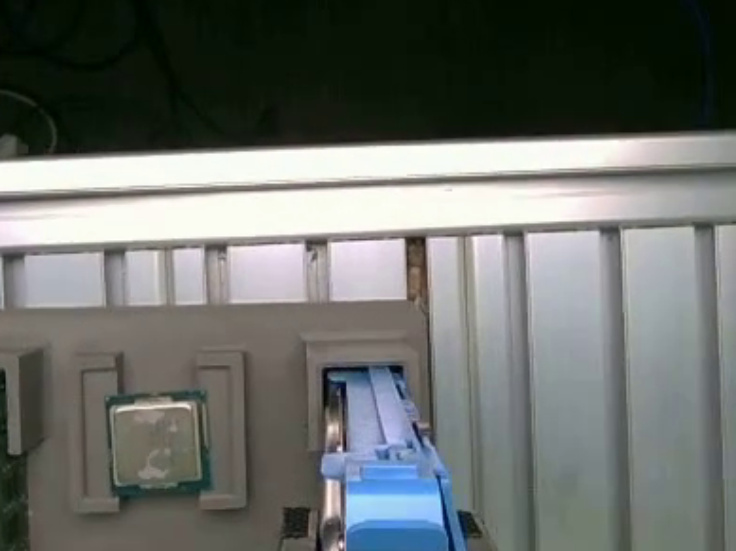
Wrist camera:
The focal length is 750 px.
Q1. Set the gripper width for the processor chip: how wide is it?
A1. Around 1.4 inches, I'd say.

